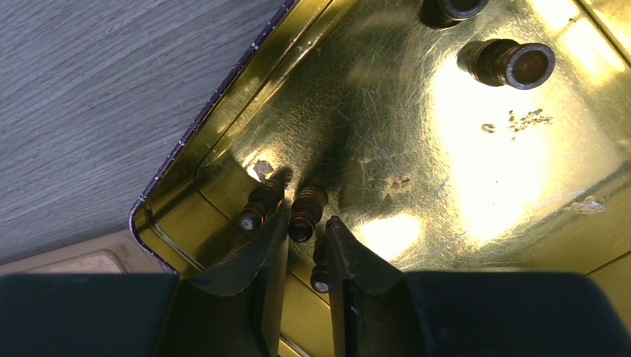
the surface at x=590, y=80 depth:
0.121 meters
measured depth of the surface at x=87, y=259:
0.176 meters
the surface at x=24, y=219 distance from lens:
0.207 meters
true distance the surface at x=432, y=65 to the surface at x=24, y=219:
0.258 meters
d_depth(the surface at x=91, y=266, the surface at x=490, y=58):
0.067 meters
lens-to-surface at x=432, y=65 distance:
0.128 meters
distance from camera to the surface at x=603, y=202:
0.137 meters
